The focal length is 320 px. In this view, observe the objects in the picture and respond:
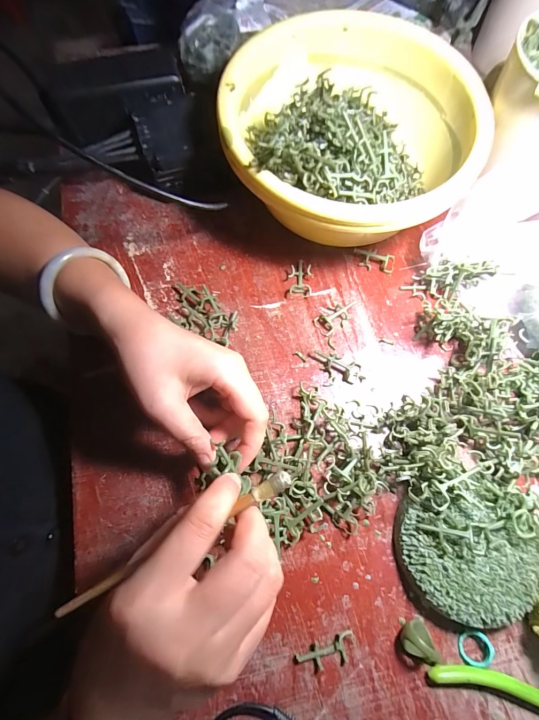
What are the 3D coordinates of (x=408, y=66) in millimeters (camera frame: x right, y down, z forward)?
(139, -287, 335)

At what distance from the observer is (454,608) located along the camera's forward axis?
0.203m

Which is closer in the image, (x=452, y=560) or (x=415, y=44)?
(x=452, y=560)

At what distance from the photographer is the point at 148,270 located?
33.4 cm

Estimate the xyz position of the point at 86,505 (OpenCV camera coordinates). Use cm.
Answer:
(-14.5, 11.9, 25.6)

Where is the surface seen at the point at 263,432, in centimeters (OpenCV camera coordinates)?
(-0.4, 5.3, 22.4)

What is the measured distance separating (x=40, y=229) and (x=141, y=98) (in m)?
0.180

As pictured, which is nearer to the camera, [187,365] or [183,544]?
[183,544]

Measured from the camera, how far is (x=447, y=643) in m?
0.212

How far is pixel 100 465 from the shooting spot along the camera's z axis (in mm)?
268

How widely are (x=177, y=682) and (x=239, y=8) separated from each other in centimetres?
54.4

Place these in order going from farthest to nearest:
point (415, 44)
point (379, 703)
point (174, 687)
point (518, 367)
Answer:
point (415, 44) → point (518, 367) → point (379, 703) → point (174, 687)

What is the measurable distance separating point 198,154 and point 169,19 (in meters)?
0.895

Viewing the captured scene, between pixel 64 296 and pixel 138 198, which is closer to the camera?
pixel 64 296

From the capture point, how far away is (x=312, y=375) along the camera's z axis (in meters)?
0.291

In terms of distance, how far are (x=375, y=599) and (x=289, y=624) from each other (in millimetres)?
67

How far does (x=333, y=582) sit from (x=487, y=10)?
0.660 metres

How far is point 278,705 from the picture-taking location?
20.2cm

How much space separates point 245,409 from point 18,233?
9.40 inches

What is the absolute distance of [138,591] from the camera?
13.8cm

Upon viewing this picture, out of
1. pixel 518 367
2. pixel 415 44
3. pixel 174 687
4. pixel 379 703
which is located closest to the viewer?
pixel 174 687

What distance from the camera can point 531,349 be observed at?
10.92 inches

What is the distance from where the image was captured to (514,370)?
27.5 centimetres
